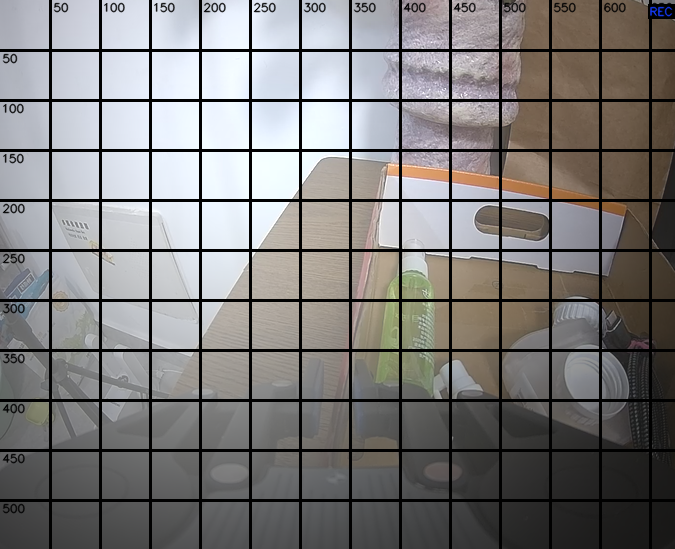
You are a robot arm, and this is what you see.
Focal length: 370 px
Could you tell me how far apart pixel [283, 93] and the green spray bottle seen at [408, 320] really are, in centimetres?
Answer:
36.9
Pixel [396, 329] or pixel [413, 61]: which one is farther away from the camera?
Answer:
pixel [413, 61]
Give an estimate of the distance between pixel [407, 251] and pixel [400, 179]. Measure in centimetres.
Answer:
5.7
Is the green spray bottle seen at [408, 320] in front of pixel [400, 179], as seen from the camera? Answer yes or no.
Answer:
yes
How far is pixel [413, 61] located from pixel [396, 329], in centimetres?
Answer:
22.0
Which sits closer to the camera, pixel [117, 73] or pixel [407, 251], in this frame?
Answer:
pixel [407, 251]
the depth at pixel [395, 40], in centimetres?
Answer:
27.3
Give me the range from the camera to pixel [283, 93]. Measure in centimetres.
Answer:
43.8
